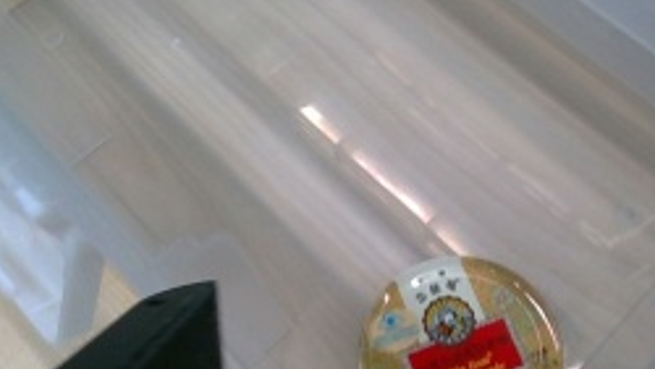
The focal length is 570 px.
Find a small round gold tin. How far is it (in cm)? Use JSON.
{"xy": [459, 354], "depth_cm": 19.5}
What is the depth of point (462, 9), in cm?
28.2
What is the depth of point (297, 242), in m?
0.238
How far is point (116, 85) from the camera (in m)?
0.263
